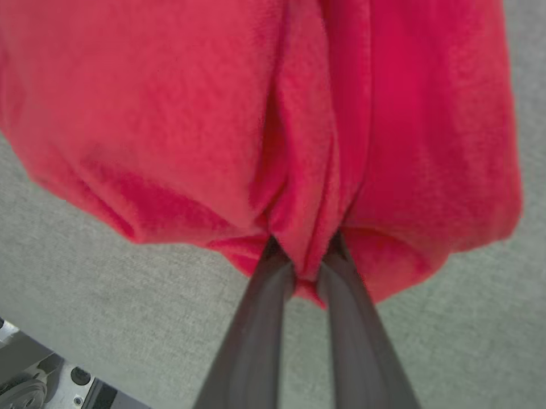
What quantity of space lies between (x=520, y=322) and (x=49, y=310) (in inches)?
8.35

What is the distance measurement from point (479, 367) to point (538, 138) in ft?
0.32

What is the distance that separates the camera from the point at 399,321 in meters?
0.11

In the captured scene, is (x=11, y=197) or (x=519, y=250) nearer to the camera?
(x=519, y=250)

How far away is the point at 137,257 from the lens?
0.422 feet

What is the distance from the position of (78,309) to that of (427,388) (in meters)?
0.16

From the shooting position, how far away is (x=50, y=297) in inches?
5.40

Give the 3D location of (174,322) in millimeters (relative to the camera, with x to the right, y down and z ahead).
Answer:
(-44, 53, 128)

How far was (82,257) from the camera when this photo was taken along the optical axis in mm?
131

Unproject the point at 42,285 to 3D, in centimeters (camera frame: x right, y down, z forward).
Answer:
(-10.8, 3.8, 13.7)

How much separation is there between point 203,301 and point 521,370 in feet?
0.46

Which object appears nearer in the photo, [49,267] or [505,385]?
[505,385]

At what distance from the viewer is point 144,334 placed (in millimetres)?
132

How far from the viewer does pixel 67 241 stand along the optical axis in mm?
132

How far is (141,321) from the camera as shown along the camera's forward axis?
5.16 inches

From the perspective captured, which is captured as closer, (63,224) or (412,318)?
(412,318)

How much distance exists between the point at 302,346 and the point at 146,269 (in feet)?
0.25

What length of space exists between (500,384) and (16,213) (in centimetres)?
23.0

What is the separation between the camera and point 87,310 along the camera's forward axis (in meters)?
0.14

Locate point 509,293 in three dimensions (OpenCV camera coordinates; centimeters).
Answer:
(9.7, 3.7, 10.3)

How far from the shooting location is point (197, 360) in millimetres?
129
